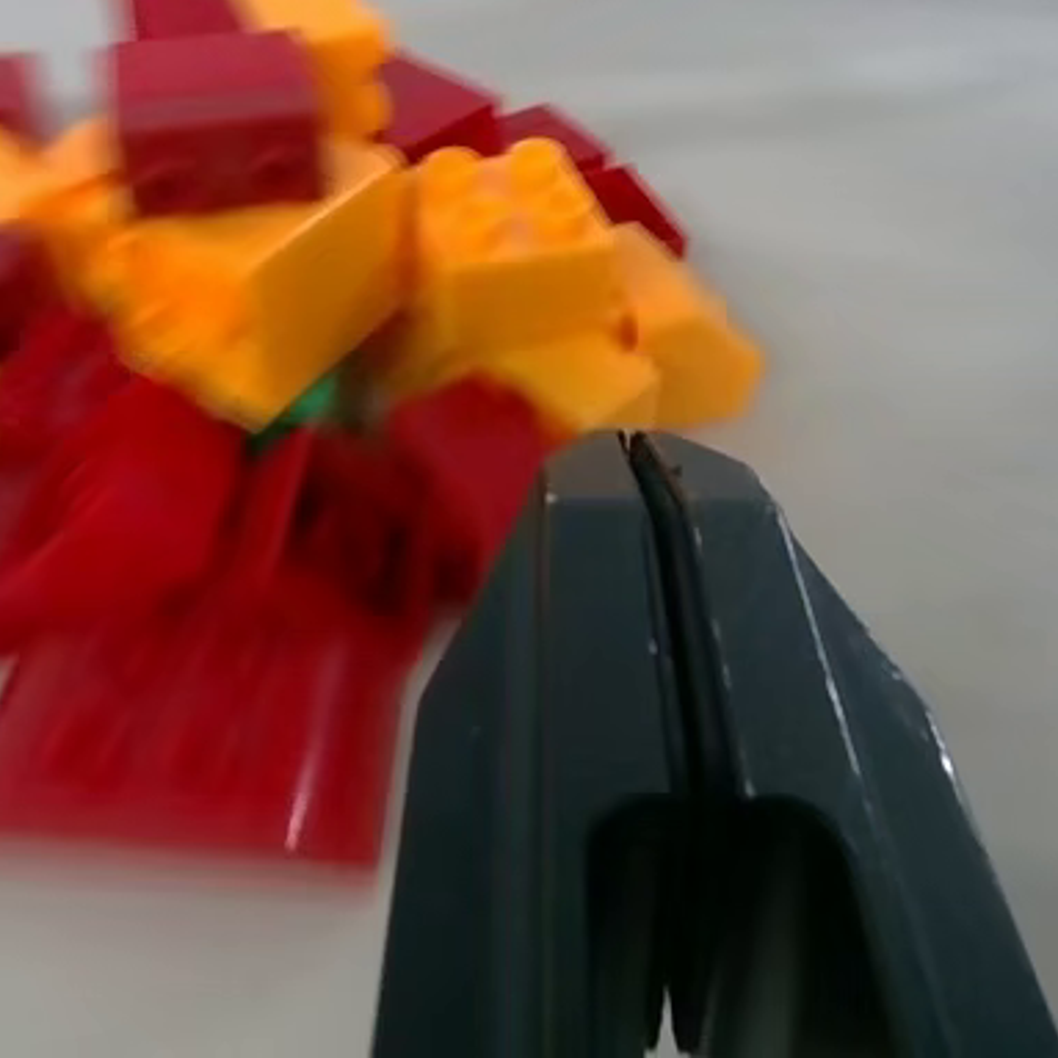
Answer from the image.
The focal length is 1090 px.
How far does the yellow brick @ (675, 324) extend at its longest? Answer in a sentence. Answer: The longest side of the yellow brick @ (675, 324) is approximately 3.9 cm.
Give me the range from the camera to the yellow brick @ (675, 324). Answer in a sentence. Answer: The distance from the camera to the yellow brick @ (675, 324) is 20.0 cm.
